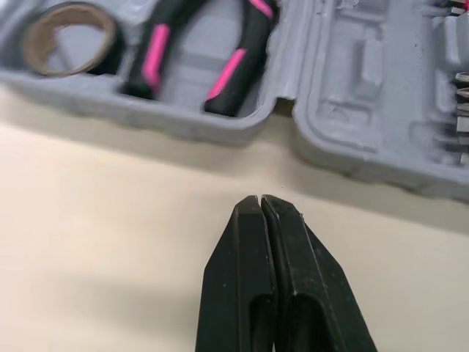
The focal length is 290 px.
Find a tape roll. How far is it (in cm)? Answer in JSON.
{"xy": [39, 42], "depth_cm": 12.3}
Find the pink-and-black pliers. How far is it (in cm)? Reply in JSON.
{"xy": [171, 15], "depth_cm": 12.2}
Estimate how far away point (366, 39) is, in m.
0.135
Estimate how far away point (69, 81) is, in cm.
11.2
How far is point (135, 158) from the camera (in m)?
0.120
